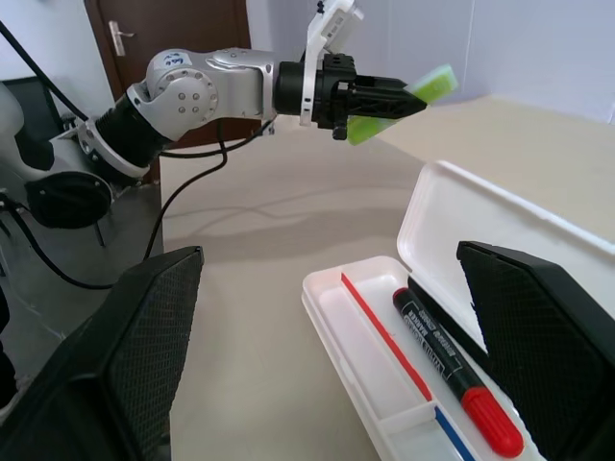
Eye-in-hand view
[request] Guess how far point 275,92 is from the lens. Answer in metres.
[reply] 0.324 m
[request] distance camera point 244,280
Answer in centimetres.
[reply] 32.8 cm
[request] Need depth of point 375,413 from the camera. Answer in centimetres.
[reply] 21.1 cm
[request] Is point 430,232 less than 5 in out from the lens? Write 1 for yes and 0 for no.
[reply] 0
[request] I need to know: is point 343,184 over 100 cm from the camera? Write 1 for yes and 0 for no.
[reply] 0
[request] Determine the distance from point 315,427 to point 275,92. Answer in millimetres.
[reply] 257 mm
